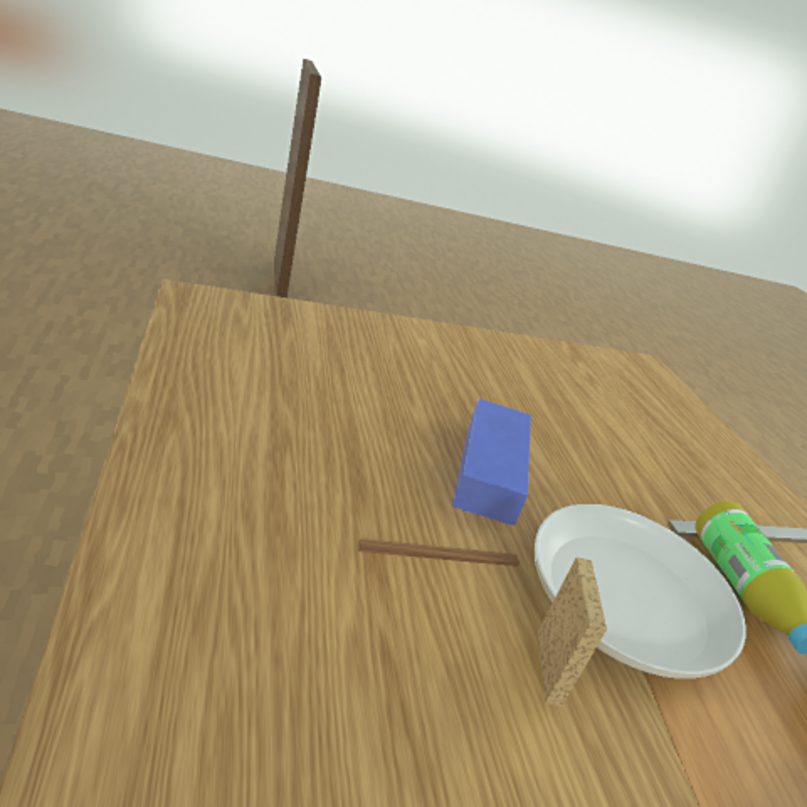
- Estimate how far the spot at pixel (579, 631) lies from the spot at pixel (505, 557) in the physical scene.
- 16.4 cm
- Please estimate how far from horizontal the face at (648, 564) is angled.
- 1°
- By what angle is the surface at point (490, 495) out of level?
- 90°
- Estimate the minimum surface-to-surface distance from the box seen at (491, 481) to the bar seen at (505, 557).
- 4.8 cm
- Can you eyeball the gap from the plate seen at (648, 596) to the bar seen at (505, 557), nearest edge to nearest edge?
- 1.8 cm
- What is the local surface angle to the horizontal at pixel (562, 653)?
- 90°
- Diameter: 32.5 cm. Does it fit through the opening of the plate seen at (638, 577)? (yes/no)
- no
